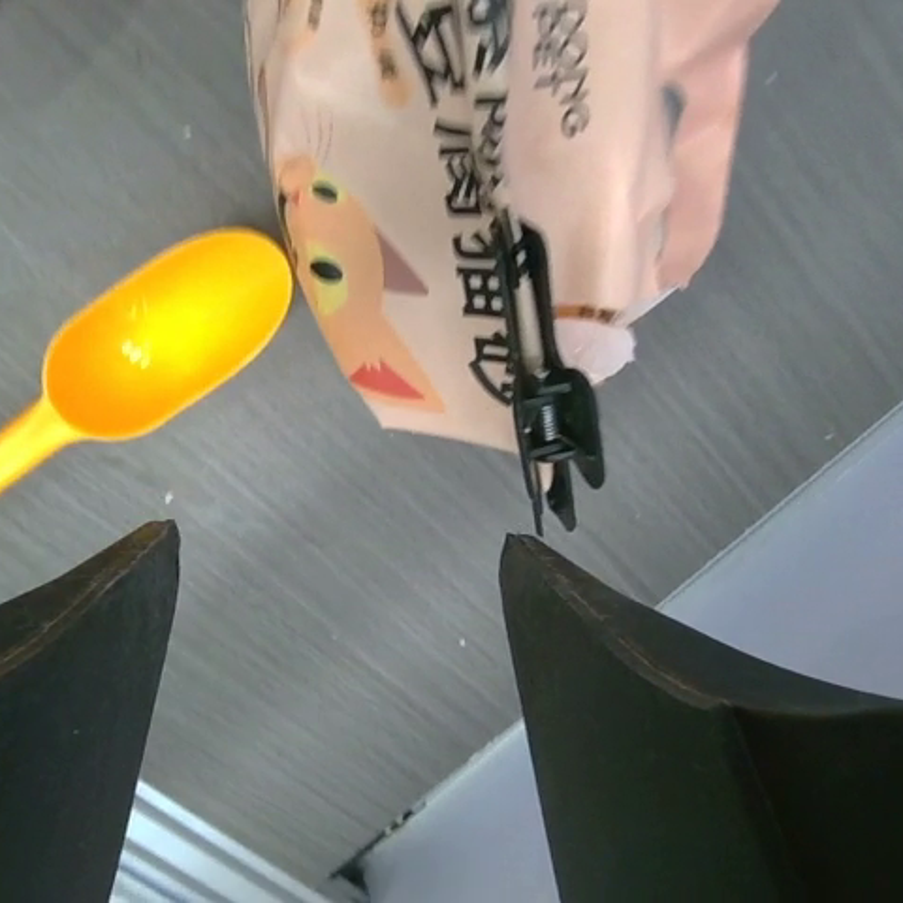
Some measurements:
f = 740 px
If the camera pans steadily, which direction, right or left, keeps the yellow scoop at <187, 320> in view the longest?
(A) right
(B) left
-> B
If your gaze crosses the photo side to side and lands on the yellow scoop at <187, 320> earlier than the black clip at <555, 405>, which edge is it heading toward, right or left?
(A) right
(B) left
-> A
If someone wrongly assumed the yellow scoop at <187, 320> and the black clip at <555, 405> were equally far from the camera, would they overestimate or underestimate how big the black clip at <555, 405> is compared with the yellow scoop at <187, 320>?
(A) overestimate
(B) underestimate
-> A
